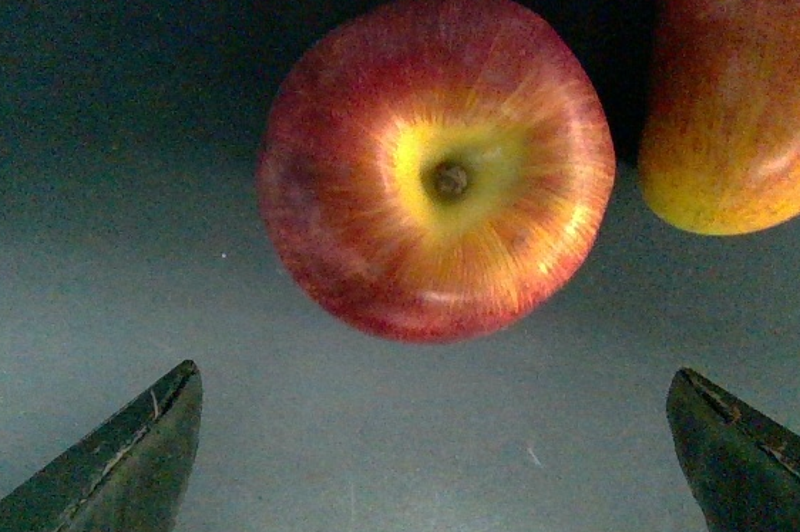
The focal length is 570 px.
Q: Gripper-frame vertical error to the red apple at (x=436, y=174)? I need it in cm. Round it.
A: 3 up
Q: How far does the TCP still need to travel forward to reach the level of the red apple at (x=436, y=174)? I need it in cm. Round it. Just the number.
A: 3
